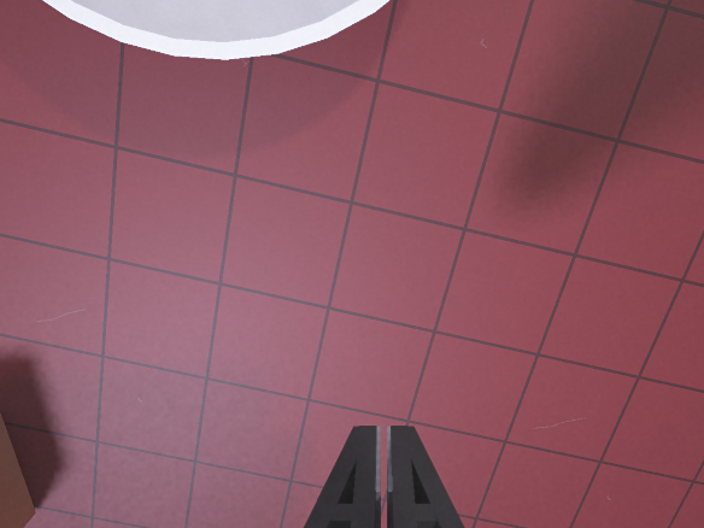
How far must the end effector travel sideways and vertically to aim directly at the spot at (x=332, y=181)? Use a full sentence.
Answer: To line the gripper up with the spot at (x=332, y=181), it should move 1.4 centimeters left and 4.2 centimeters up.
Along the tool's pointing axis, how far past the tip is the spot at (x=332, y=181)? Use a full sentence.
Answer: Depth-wise, along the approach, the spot at (x=332, y=181) lies in front of the fingers by 6.5 centimeters.
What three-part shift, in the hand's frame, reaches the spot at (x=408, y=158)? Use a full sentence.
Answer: In gripper coordinates, the offset from the fingertips to the spot at (x=408, y=158) is 0.7 centimeters right, 4.8 centimeters up and 6.5 centimeters forward.
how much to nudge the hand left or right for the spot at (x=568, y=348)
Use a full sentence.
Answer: The arm's lateral step to align the jaws with the spot at (x=568, y=348) is 5.7 centimeters right.
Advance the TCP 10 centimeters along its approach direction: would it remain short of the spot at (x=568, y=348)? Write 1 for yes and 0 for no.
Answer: 0
